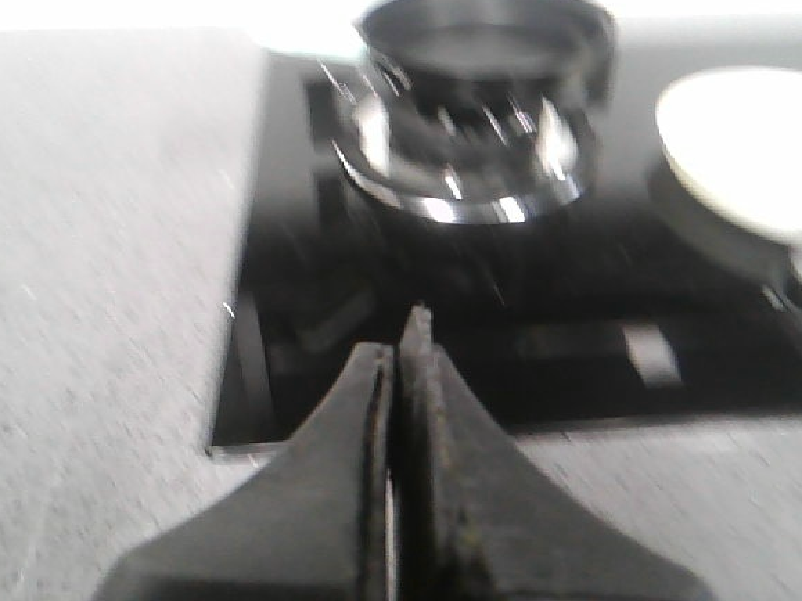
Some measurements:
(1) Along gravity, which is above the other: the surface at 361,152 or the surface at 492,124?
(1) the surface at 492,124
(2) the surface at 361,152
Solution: (1) the surface at 492,124
